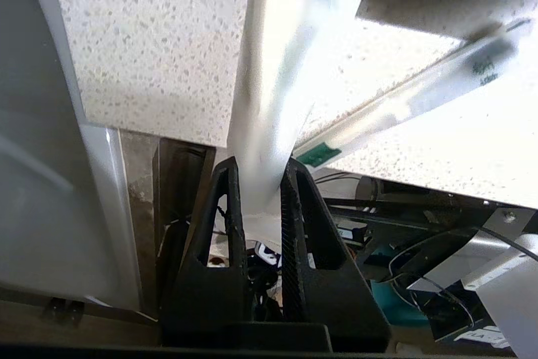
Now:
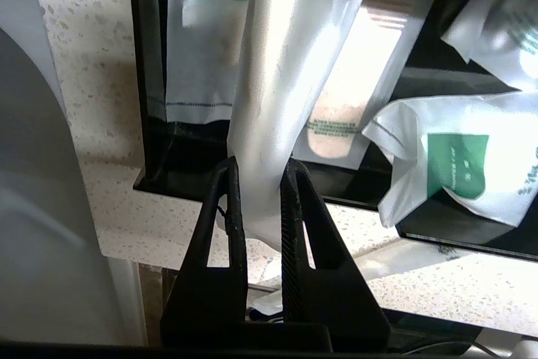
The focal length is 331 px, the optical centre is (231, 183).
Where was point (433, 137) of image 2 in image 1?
out of view
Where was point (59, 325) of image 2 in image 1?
[49, 265]
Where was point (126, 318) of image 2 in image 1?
[118, 254]
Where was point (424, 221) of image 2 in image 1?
out of view
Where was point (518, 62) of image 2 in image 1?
out of view
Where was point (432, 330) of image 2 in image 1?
[437, 220]
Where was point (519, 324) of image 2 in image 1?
[533, 193]
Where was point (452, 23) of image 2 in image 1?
out of view
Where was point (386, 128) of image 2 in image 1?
out of view
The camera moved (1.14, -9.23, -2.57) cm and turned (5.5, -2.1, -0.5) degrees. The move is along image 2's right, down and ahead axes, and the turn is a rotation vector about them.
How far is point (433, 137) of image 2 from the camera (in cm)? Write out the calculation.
Same point in image 1: out of view, so can't triangulate
Depth by eye ≈ 12.6 cm
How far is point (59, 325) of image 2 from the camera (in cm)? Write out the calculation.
Same point in image 1: (49, 265)
Lens distortion: small
Without the rotation = (49, 265) rotated by (-5.5, 2.1, 0.5) degrees = (59, 296)
Parallax in y = 296 - 325 = -29 px
Pixels from centre = 296 - 183 = 113 px
Depth = (focal length * move down - pixels from centre * move ahead) / parallax = (331 * (-9.23) - 113 * (-2.57)) / (-29) = (-3055.13 - (-290.41)) / (-29) = -2764.72 / (-29) = 95.3 cm
